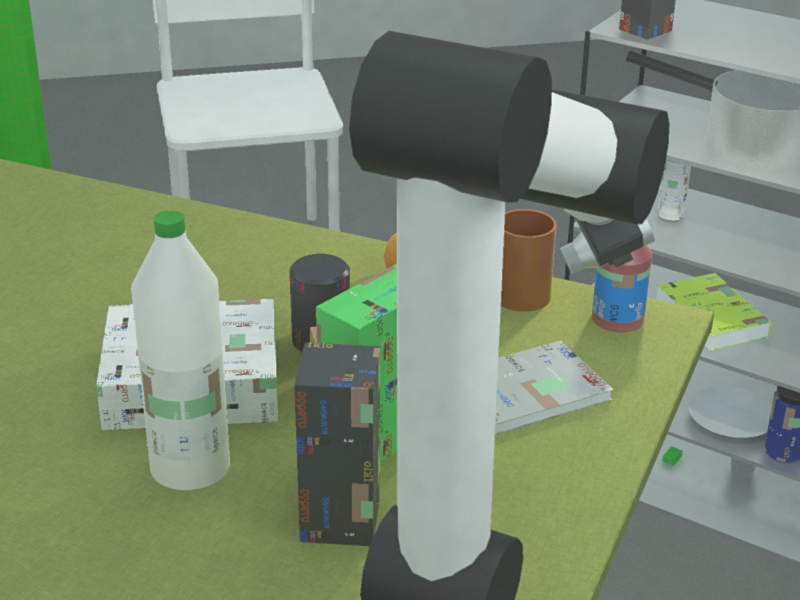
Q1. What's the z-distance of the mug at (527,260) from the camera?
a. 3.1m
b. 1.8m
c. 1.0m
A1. b.

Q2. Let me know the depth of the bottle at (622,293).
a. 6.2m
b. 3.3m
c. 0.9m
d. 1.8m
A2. d.

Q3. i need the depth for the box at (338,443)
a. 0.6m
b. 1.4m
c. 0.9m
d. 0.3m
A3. b.

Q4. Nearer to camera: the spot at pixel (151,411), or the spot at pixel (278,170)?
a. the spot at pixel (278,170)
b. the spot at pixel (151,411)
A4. b.

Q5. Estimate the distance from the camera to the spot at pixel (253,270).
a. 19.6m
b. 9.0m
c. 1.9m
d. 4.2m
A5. c.

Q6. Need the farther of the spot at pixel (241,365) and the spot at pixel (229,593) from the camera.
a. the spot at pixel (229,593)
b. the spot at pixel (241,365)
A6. b.

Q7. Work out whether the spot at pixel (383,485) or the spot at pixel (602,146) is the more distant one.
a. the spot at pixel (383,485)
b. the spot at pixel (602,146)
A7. a.

